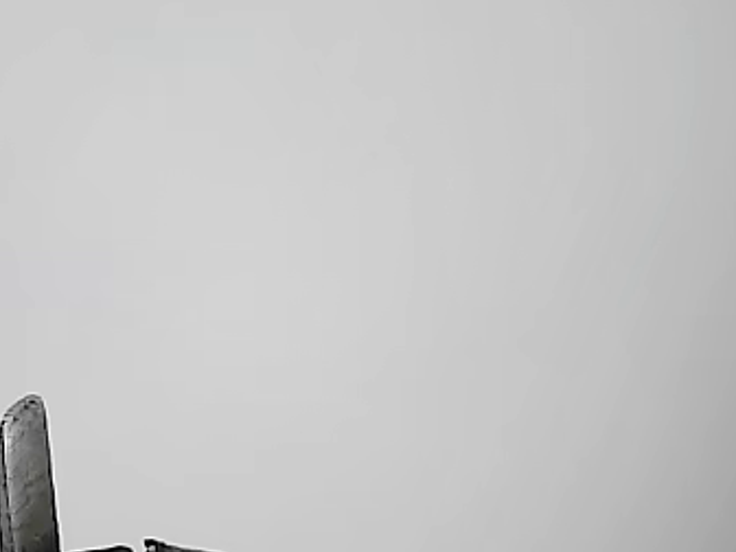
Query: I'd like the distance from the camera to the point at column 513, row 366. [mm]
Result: 363 mm.
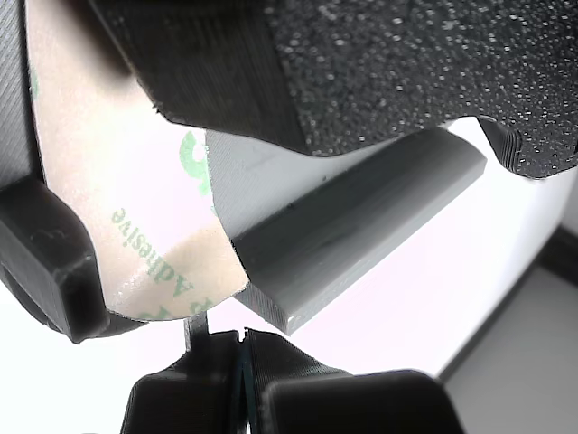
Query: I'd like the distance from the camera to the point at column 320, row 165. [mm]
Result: 143 mm.
